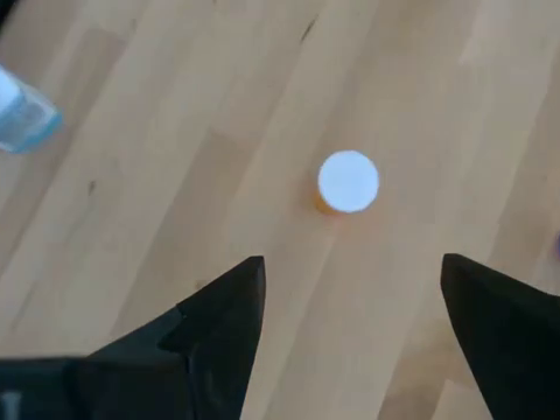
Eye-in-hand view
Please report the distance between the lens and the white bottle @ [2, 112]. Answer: 24.3 centimetres
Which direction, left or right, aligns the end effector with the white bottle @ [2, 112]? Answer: Left
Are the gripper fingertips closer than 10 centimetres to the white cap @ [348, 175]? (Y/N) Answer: N
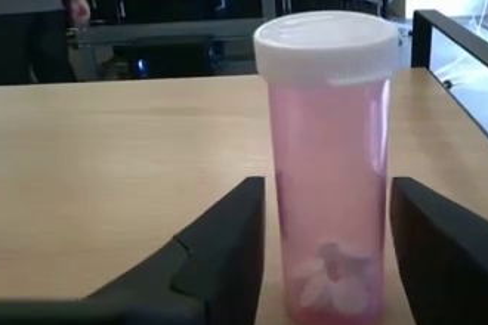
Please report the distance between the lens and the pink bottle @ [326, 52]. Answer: 8.5 centimetres
